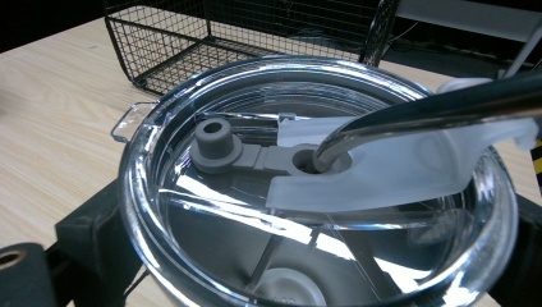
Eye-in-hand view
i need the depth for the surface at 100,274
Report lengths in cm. Its depth is about 6.1 cm.
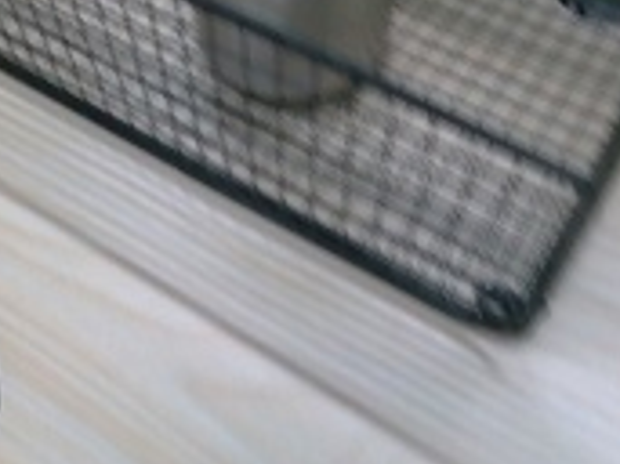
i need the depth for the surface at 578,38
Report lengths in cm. Its depth is about 36.8 cm.
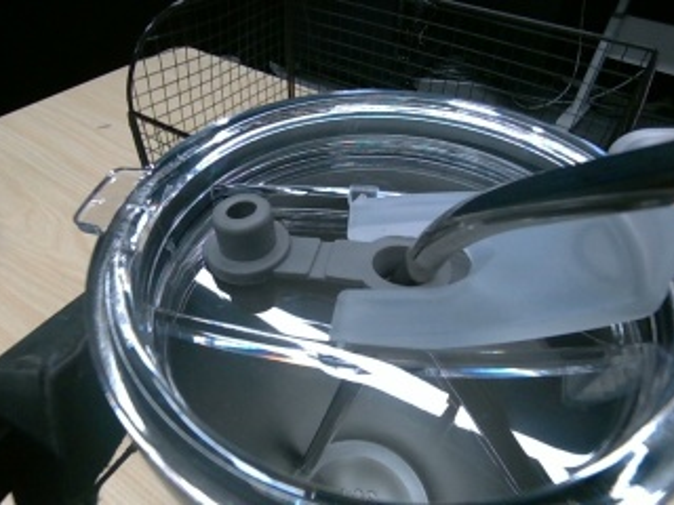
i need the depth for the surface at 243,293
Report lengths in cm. Its depth is about 8.4 cm.
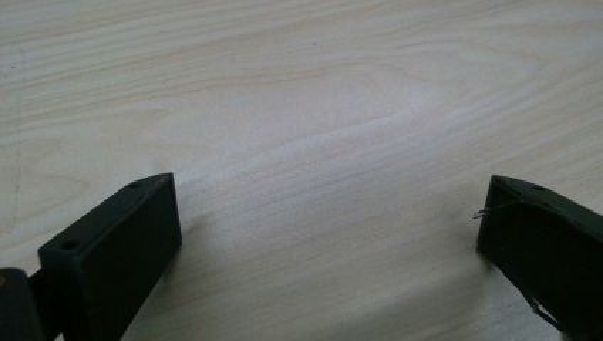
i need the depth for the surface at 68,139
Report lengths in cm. Its depth is about 11.6 cm.
